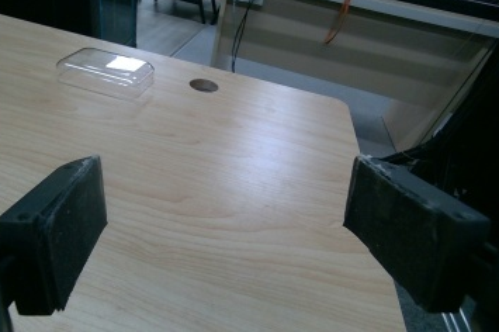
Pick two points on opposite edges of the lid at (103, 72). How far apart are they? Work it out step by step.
True size ~ 13.1 cm
Opposite edges: (59, 62), (150, 83)
Apparent size = sqrt((150 - 59)**2 + (83 - 62)**2) = 93 px
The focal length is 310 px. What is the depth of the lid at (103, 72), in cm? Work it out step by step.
Distance = focal length * true size / apparent size = 310 * 13.1 / 93 = 43.7 cm
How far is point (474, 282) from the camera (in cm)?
6.6
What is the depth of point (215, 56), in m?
1.53
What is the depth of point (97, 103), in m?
0.41
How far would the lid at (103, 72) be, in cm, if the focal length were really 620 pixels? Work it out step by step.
Distance = focal length * true size / apparent size = 620 * 13.1 / 93 = 87.3 cm
